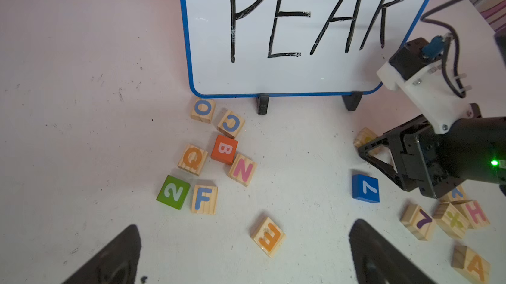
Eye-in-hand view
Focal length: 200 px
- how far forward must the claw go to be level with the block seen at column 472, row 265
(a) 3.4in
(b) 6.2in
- (a) 3.4in
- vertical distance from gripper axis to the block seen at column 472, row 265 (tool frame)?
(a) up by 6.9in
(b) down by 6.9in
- (b) down by 6.9in
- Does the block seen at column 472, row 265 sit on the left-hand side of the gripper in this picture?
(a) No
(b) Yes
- (a) No
